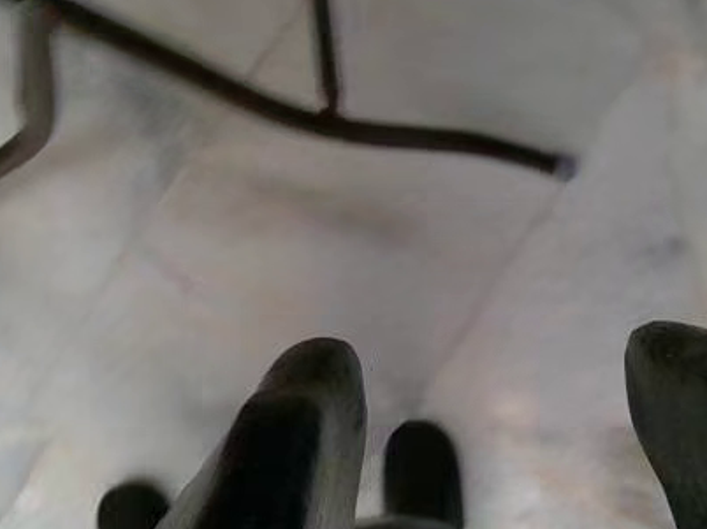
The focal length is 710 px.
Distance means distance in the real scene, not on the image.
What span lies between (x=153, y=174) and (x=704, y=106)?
21.67 inches

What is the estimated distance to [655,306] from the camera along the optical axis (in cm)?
64.0

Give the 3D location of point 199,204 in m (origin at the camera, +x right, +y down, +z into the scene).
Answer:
(-0.150, -0.058, 0.723)

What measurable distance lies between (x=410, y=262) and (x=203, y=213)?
211mm

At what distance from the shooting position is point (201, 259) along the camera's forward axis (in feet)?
2.33

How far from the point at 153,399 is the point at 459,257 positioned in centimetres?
31.9

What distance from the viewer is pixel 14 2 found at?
0.41 m

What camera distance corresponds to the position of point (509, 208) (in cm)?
67.8

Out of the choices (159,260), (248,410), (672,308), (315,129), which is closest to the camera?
(248,410)

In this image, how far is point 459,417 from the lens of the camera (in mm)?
649

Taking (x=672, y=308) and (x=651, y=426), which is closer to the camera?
(x=651, y=426)

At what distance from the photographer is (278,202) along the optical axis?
2.333 ft

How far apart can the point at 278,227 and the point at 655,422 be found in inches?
24.75

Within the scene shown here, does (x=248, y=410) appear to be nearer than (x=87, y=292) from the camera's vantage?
Yes

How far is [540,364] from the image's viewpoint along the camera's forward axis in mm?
646

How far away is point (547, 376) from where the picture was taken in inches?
25.30

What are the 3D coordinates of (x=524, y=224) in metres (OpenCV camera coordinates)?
(0.165, -0.038, 0.673)

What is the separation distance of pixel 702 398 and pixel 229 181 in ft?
2.22

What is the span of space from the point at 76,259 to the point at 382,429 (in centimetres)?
34.6

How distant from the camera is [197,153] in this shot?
0.73 m

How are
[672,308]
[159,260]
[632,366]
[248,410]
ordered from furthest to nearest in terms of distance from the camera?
[159,260]
[672,308]
[632,366]
[248,410]

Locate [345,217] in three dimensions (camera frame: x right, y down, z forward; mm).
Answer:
(-6, -45, 699)

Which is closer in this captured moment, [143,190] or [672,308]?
[672,308]
